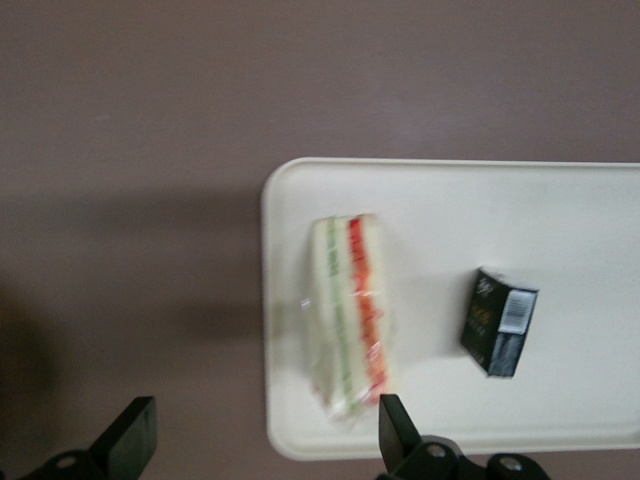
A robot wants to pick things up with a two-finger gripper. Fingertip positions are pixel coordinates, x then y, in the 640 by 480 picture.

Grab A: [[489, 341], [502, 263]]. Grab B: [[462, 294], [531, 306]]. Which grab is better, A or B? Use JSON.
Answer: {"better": "B", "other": "finger_hits_object"}

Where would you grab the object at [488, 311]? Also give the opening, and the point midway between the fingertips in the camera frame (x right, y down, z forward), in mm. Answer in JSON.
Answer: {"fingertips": [[471, 364], [508, 268]], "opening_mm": 88, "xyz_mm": [139, 61, 324]}

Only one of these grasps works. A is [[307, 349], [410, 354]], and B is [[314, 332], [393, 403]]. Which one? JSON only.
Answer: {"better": "A", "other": "slips"}

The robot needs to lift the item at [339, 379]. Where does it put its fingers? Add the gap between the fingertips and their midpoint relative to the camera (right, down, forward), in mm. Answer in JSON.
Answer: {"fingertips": [[306, 355], [409, 345]], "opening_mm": 71, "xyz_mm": [24, 72, 265]}

